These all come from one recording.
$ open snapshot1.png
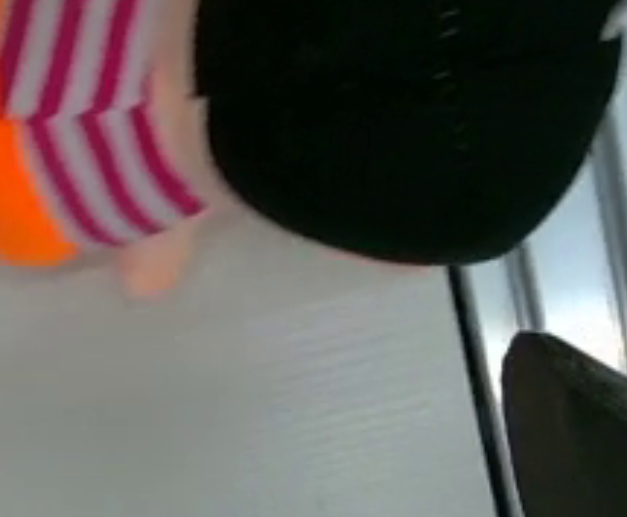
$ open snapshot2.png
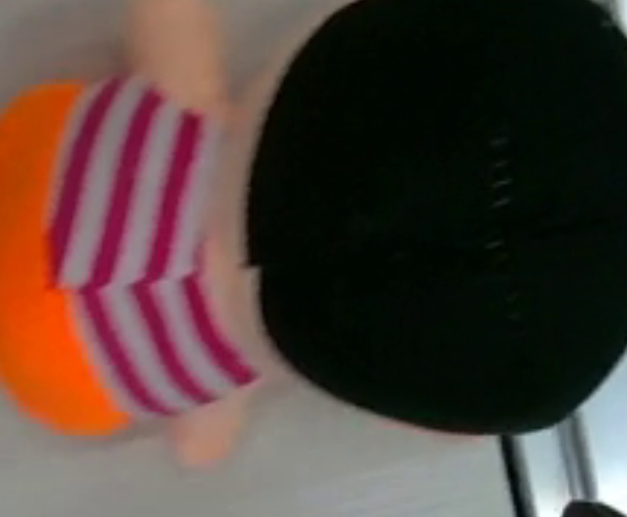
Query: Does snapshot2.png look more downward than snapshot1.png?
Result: no
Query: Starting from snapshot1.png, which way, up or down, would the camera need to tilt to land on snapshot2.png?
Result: up
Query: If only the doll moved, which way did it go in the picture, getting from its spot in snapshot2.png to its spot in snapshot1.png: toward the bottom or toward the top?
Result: toward the top
